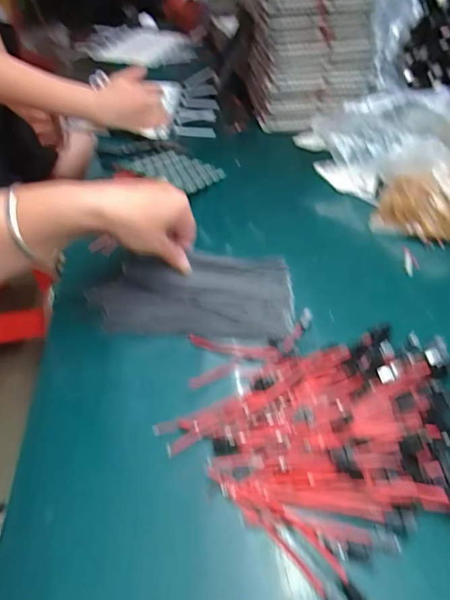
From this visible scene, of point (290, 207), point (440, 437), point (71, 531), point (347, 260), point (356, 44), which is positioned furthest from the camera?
point (356, 44)

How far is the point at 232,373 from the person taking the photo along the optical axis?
36.4 centimetres

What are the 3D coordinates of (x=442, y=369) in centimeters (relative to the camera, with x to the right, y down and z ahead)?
(16.9, 5.3, 32.3)

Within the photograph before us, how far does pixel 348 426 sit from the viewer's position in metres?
0.31

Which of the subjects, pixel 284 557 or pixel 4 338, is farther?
pixel 4 338

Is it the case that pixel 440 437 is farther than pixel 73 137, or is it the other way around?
pixel 73 137

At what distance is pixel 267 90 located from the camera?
745mm

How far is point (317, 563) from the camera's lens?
260 mm

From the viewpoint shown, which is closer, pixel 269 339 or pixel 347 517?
pixel 347 517

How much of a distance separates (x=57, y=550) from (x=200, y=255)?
0.29 m

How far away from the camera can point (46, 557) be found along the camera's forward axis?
25.1 centimetres

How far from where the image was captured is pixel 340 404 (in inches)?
12.63

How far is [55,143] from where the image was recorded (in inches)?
30.66

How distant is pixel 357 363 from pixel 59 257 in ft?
1.43

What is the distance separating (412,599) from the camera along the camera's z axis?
25.1 cm

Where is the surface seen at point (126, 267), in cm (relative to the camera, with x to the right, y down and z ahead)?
(-10.4, -3.4, 44.1)

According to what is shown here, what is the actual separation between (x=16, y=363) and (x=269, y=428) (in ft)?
3.56

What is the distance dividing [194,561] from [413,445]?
0.17 m

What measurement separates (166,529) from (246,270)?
26.8 centimetres

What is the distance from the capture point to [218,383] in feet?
1.17

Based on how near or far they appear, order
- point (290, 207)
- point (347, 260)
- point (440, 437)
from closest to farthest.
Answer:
point (440, 437), point (347, 260), point (290, 207)

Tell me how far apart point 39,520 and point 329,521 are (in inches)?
7.35

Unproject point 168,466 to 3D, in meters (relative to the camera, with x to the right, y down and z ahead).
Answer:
(-0.041, 0.120, 0.300)
